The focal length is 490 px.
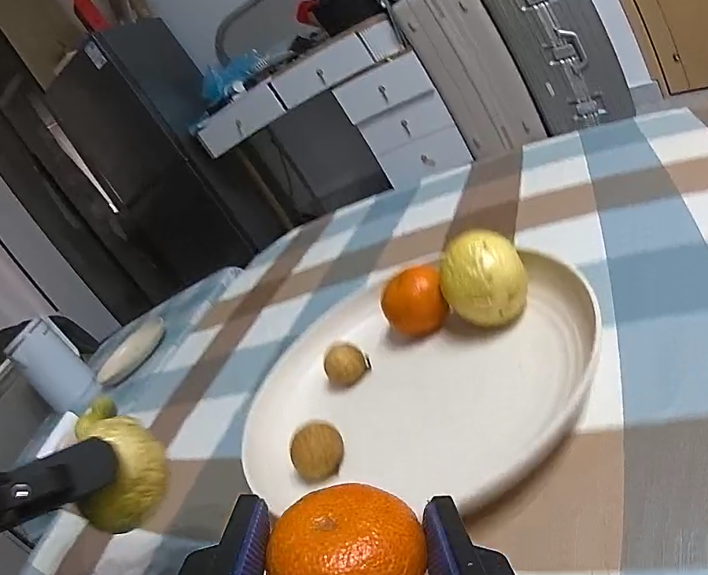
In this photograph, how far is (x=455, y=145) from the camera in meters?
1.755

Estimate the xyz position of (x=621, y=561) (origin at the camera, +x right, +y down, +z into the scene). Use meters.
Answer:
(0.091, 0.086, 0.124)

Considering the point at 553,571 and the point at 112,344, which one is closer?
the point at 553,571

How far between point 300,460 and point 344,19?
1.804 meters

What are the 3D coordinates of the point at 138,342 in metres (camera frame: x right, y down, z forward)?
(-0.477, 0.106, 0.995)

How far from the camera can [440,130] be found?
1.739 meters

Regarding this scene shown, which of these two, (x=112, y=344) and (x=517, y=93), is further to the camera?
(x=517, y=93)

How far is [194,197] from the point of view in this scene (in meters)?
2.149

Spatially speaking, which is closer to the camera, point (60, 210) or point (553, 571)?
point (553, 571)

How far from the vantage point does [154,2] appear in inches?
82.69

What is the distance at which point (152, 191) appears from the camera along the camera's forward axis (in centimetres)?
220.1

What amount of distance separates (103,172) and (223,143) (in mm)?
772

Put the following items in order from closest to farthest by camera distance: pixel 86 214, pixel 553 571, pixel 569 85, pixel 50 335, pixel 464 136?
pixel 553 571 < pixel 50 335 < pixel 569 85 < pixel 464 136 < pixel 86 214

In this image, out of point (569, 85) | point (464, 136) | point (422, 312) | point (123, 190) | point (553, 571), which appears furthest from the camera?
point (123, 190)

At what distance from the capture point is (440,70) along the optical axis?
1596 millimetres

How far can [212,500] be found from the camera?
10.57 inches

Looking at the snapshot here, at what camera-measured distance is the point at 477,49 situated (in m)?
1.506

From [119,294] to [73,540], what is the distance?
2.814m

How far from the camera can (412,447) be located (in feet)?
0.720

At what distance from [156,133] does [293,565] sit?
2.215 meters

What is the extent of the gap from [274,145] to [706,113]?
7.056 ft

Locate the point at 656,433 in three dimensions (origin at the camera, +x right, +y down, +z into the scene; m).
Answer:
(0.121, 0.051, 0.158)

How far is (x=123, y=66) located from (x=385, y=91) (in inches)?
46.06
